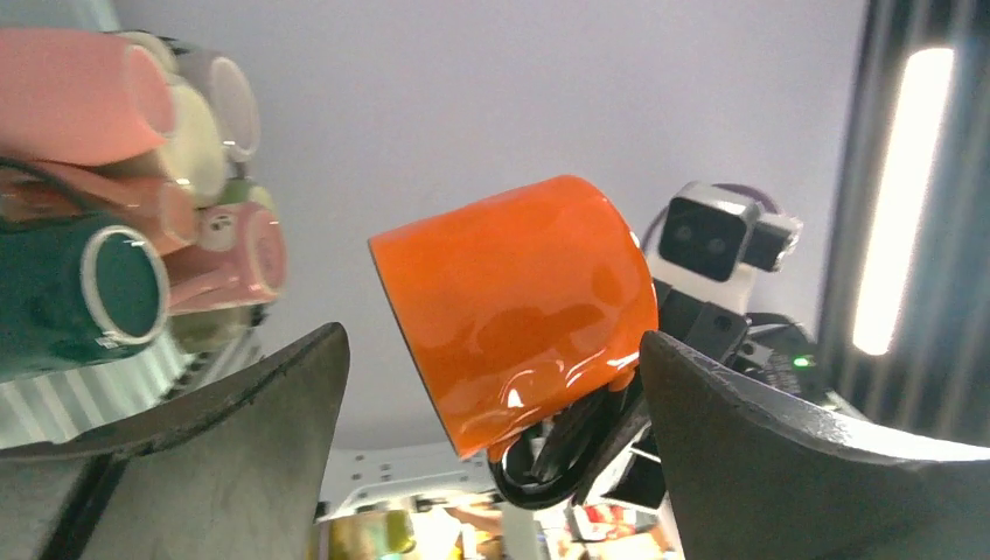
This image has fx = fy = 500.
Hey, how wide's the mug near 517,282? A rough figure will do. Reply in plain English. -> Measured across, the mug near 517,282 comes to 8 centimetres.
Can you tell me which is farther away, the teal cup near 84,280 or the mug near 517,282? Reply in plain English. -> Of the teal cup near 84,280 and the mug near 517,282, the more remote from the camera is the teal cup.
